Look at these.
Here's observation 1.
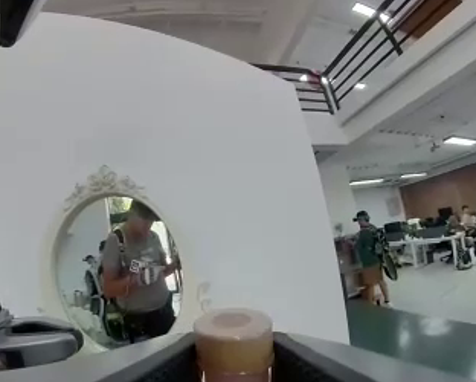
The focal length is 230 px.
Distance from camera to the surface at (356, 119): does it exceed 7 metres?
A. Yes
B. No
B

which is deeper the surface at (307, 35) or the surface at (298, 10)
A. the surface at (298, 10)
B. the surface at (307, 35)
B

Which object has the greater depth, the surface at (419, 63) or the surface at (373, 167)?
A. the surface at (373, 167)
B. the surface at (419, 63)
A

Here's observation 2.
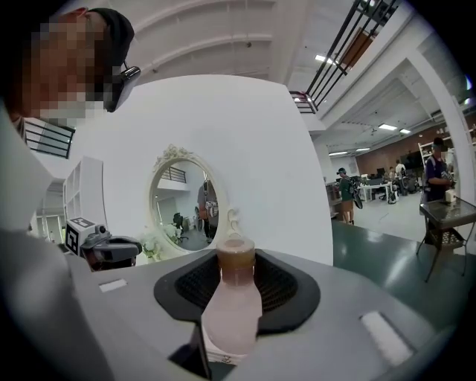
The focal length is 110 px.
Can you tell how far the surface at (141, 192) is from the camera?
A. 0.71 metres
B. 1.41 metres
A

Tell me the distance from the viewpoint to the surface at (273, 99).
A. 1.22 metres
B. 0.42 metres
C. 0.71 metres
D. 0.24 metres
C

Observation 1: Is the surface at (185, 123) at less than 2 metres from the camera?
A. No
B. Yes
B

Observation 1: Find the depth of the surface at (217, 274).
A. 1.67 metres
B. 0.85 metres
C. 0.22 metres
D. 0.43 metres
B

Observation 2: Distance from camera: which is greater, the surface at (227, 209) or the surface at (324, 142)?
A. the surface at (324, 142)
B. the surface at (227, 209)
A

